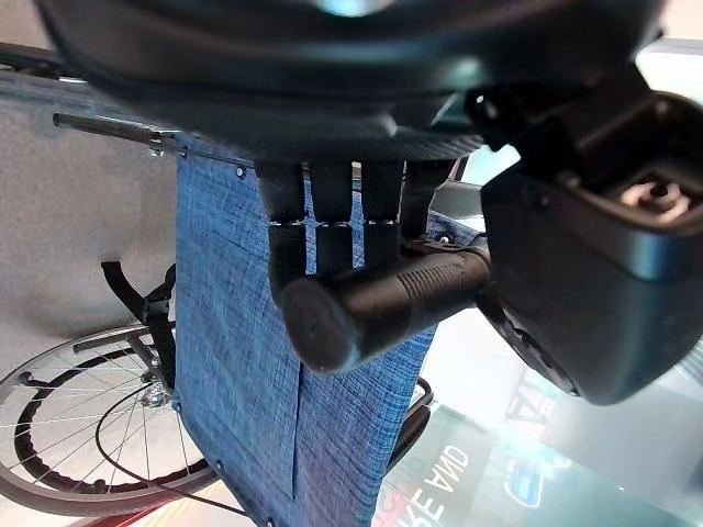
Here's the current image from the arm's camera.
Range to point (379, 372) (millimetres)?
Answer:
237 mm
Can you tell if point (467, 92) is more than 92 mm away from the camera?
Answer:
no
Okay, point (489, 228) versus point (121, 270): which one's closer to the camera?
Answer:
point (489, 228)
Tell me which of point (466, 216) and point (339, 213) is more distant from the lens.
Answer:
point (466, 216)
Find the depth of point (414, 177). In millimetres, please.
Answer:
127 mm
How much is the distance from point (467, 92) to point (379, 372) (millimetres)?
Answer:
211 mm
